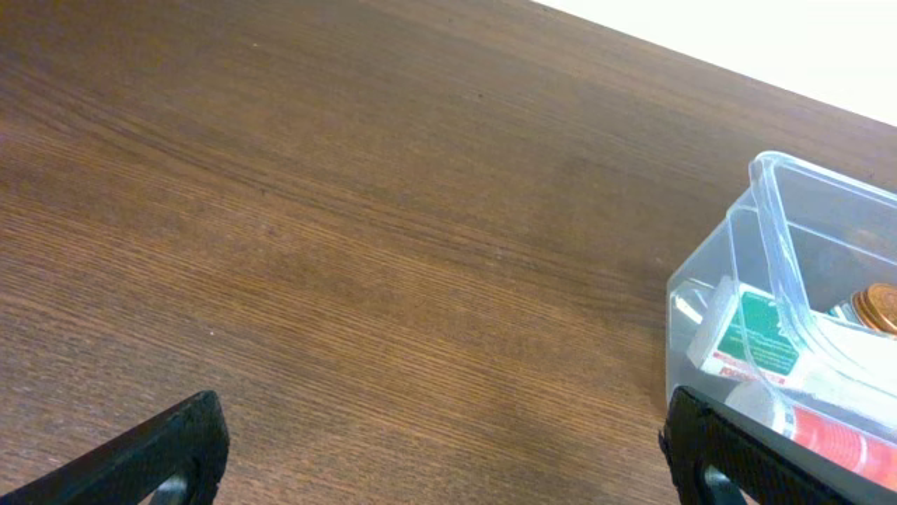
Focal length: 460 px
Is the container at [799, 202] positioned less than 0.4m from the arm's fingertips? Yes or no?
yes

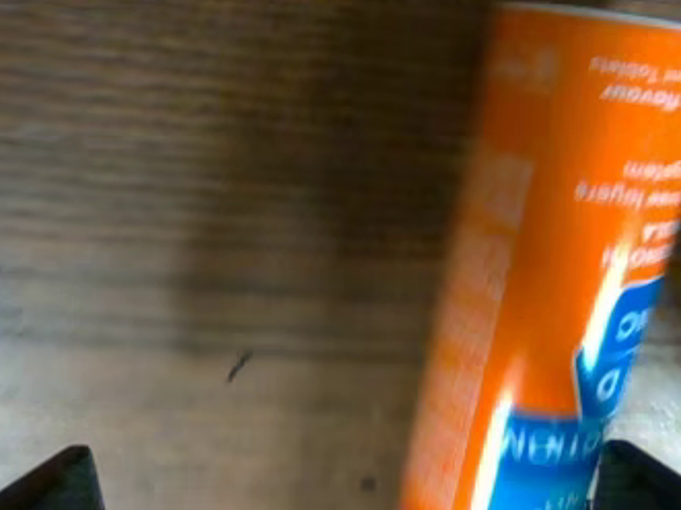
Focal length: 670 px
Is the orange tube at [605, 79] positioned less than 0.03m from the arm's fingertips? Yes or no?
no

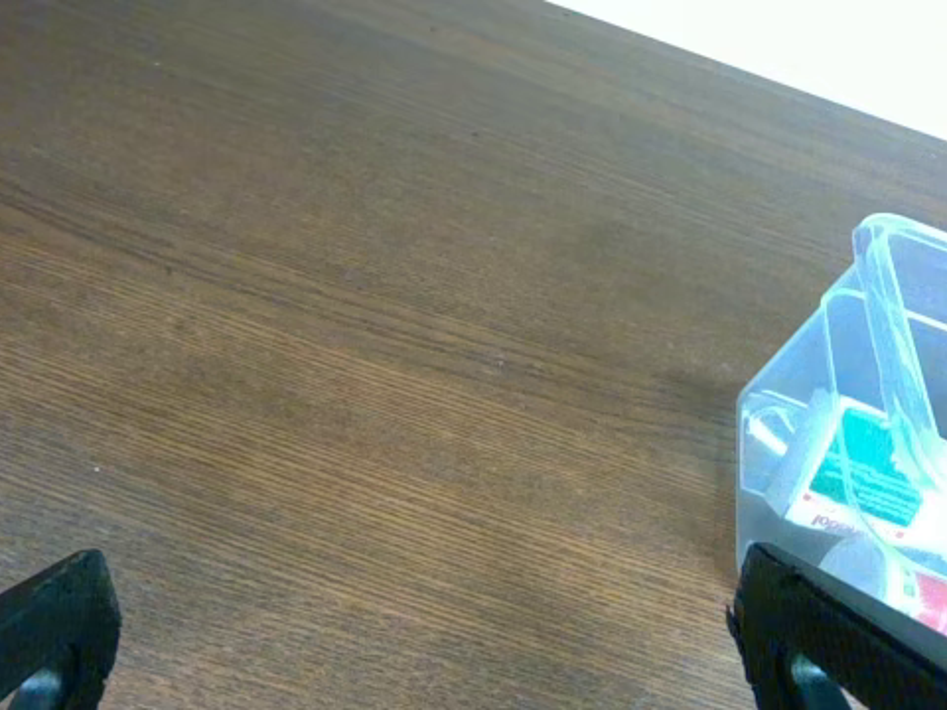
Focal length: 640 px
Is the container at [928, 499] positioned less than 0.4m from the arm's fingertips? Yes or no?
yes

